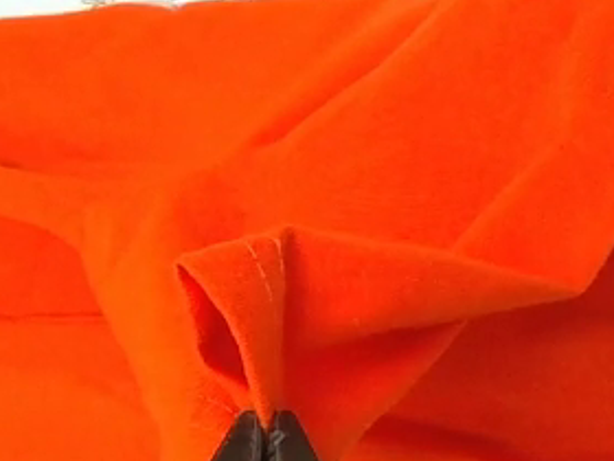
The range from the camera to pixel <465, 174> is 23.7cm.
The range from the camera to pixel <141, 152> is 30.9cm.
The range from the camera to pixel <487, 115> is 23.7cm.
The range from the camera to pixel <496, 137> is 23.5cm.
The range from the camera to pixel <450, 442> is 26.1cm.
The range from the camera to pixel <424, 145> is 24.2cm.
